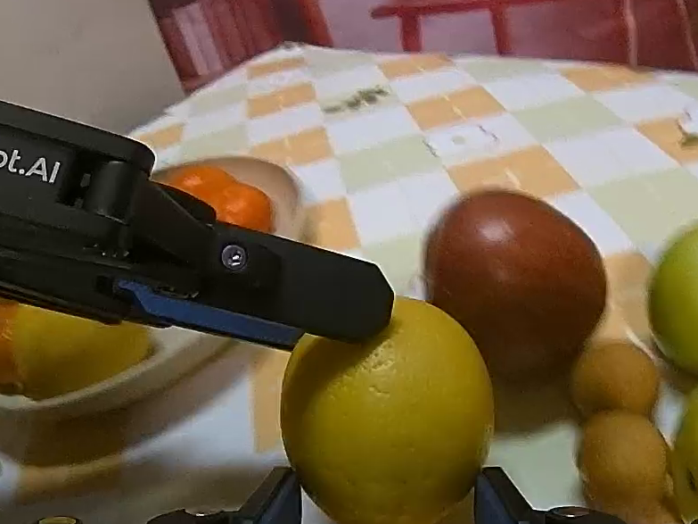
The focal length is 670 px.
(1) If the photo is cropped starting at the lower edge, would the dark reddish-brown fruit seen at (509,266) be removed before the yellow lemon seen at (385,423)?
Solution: No
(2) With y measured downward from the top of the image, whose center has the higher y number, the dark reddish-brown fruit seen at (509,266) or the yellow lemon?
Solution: The yellow lemon
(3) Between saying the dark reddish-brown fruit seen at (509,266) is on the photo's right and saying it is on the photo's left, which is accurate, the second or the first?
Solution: The first
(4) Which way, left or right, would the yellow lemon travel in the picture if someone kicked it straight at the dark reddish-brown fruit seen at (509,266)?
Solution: Right
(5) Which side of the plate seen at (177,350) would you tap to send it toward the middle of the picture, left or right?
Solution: Left
